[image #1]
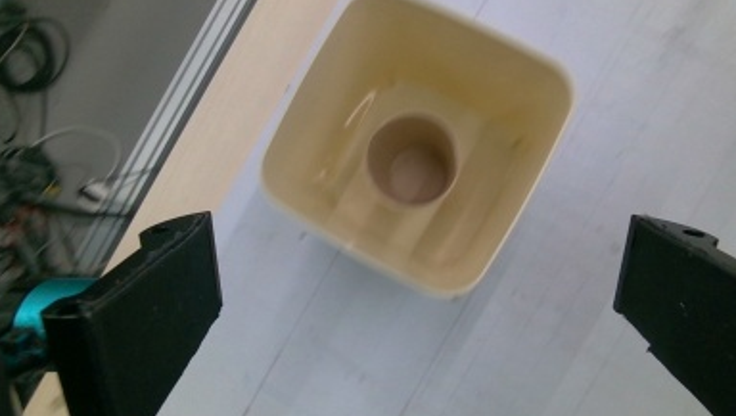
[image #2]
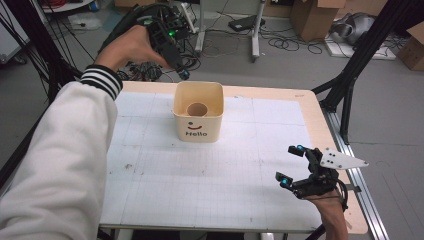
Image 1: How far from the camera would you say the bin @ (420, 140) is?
0.368 meters

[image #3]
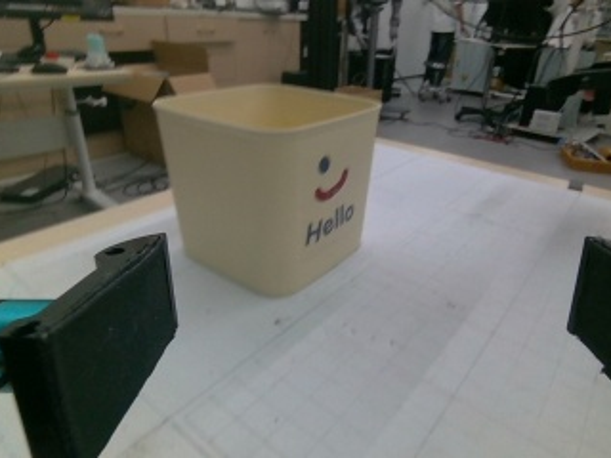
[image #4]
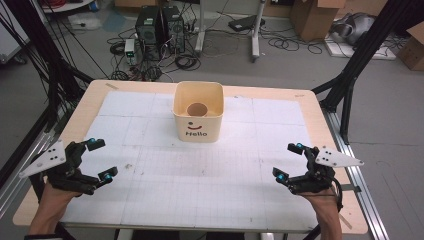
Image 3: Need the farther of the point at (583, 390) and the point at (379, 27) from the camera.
the point at (379, 27)

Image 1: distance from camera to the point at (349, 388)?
0.384 meters

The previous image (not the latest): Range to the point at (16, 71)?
1.395 meters

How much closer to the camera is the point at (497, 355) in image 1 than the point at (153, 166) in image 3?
1.971 meters

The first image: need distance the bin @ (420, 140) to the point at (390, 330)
0.175 meters

